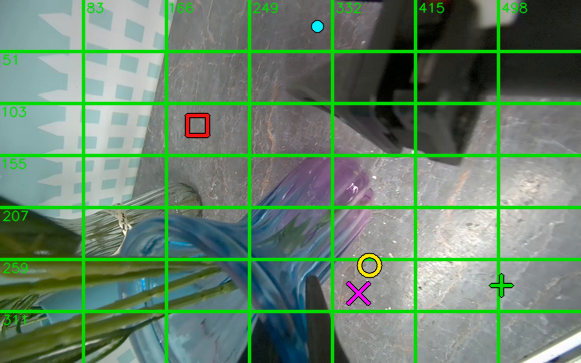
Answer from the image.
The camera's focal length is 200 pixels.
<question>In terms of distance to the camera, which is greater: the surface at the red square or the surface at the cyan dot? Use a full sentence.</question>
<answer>Checking the surface at the red square against the surface at the cyan dot, the farther from the camera turns out to be the surface at the red square.</answer>
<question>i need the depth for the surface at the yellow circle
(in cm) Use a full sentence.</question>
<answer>The surface at the yellow circle lies at roughly 28.8 cm from the camera.</answer>
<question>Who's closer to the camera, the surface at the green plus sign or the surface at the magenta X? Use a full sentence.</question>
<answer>Looking at the surface at the green plus sign and the surface at the magenta X, what sits nearer the lens is the surface at the green plus sign.</answer>
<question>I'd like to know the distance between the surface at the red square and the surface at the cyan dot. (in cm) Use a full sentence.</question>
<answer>The 3D distance between the surface at the red square and the surface at the cyan dot comes to 27.3 cm.</answer>
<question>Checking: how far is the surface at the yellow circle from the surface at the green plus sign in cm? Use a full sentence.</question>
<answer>The direct distance between the surface at the yellow circle and the surface at the green plus sign works out to 13.8 cm.</answer>
